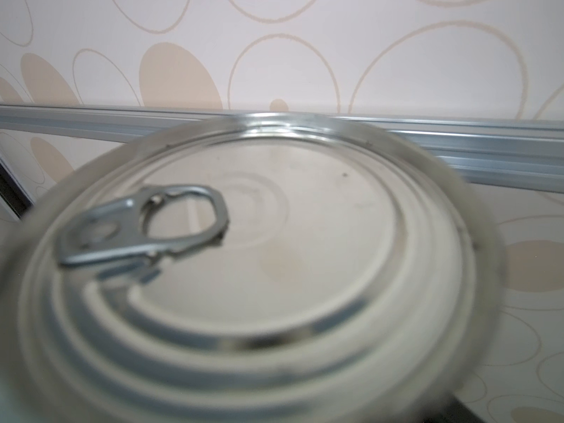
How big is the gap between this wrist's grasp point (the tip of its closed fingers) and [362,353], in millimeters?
40

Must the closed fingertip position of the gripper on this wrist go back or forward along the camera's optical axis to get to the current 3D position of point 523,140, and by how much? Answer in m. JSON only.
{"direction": "forward", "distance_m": 0.048}

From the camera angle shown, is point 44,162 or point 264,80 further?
point 44,162

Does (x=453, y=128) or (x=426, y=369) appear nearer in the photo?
(x=426, y=369)

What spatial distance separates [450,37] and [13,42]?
46.6cm

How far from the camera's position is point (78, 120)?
27.0 centimetres

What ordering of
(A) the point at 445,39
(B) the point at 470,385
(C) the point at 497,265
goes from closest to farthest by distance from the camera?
(A) the point at 445,39, (C) the point at 497,265, (B) the point at 470,385

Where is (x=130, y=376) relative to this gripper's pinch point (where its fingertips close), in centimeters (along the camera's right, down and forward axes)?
(-3.9, -0.3, -2.5)

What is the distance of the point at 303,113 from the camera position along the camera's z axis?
0.192 metres

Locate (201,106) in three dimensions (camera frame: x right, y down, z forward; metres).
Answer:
(-0.081, -0.099, 0.232)

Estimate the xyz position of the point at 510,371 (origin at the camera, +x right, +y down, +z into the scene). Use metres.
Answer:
(0.258, 0.170, 0.285)

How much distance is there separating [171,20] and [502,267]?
0.344 metres

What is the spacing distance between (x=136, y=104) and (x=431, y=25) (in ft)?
0.920

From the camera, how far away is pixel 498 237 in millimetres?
205

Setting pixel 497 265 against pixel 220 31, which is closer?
pixel 220 31

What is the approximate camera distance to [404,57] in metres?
0.159

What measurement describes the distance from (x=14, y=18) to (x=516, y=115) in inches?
19.28

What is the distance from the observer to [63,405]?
63mm

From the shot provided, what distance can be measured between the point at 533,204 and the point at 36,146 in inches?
26.15

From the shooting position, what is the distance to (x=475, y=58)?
0.486ft

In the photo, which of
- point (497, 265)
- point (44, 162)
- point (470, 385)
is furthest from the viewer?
point (44, 162)

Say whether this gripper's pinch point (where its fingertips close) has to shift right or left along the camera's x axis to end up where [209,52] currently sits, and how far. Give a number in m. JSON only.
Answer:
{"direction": "left", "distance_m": 0.057}

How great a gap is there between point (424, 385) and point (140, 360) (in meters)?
0.085

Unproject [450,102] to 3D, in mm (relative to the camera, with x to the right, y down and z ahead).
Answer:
(112, -69, 164)

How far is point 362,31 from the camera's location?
0.518 ft

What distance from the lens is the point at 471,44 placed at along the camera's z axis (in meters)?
0.145

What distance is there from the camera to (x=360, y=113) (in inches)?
7.33
